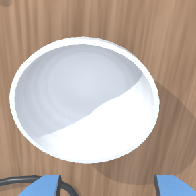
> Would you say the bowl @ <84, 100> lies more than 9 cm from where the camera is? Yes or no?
yes
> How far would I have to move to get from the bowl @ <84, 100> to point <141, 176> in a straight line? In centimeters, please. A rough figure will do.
10
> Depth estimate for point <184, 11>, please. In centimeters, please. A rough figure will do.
17
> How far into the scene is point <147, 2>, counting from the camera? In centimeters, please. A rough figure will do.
17
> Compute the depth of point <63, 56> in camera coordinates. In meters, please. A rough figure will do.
0.19
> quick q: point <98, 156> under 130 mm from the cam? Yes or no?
no
